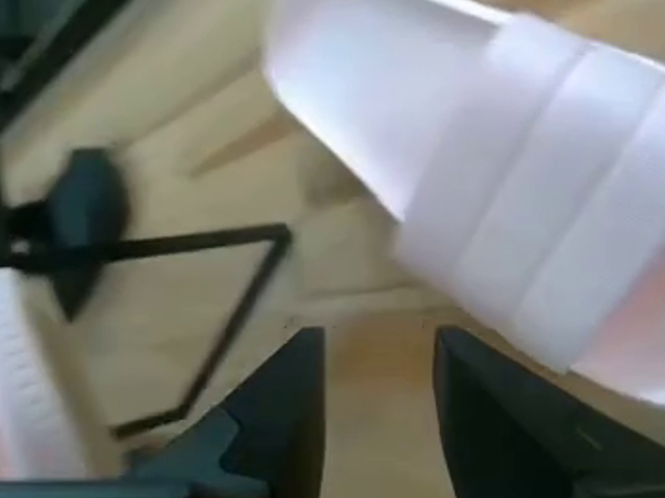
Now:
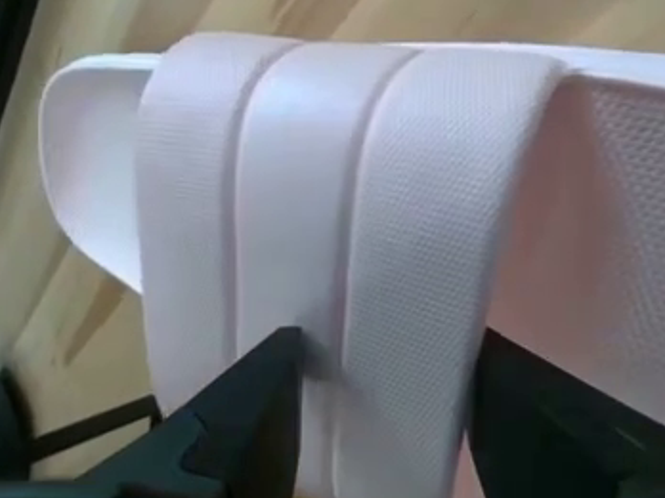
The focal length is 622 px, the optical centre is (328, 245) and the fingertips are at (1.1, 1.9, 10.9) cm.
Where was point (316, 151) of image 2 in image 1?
[597, 132]
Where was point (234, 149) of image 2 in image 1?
[536, 118]
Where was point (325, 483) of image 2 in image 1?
[517, 303]
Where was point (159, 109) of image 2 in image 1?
[495, 71]
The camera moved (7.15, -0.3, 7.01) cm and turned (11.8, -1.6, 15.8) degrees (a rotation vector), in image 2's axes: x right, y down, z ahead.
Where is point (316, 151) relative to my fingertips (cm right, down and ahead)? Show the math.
In image 1: (597, 132)
Lens distortion: small
With the camera's turn undone = (597, 132) rotated by (-11.8, 1.6, -15.8) degrees = (587, 189)
Disparity in x = 587 - 316 = 271 px
Pixels from centre = 587 - 328 = 259 px
Depth = (focal length * move right - pixels from centre * move ahead) / disparity = (622 * 7.15 - 259 * 7.01) / 271 = (4447.3 - 1815.59) / 271 = 2631.71 / 271 = 9.7 cm
Right of the camera = (x - centre x) * depth / focal length = (316 - 328) * 9.7 / 622 = -0.2 cm
Down from the camera = (y - centre y) * depth / focal length = (151 - 245) * 9.7 / 622 = -1.5 cm
Offset = (right, down, depth) - fingertips = (-0.2, -1.5, 9.7) - (1.1, 1.9, 10.9) = (-1.3, -3.4, -1.2) cm
Between the fingers? no
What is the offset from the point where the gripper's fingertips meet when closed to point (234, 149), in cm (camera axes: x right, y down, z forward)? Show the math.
In image 1: (536, 118)
Lens distortion: small
With the camera's turn undone = (536, 118) rotated by (-11.8, 1.6, -15.8) degrees = (525, 193)
Disparity in x = 525 - 234 = 291 px
Pixels from centre = 525 - 328 = 197 px
Depth = (focal length * move right - pixels from centre * move ahead) / disparity = (622 * 7.15 - 197 * 7.01) / 291 = (4447.3 - 1380.97) / 291 = 3066.33 / 291 = 10.5 cm
Right of the camera = (x - centre x) * depth / focal length = (234 - 328) * 10.5 / 622 = -1.6 cm
Down from the camera = (y - centre y) * depth / focal length = (149 - 245) * 10.5 / 622 = -1.6 cm
Offset = (right, down, depth) - fingertips = (-1.6, -1.6, 10.5) - (1.1, 1.9, 10.9) = (-2.7, -3.5, -0.4) cm
Between the fingers? no
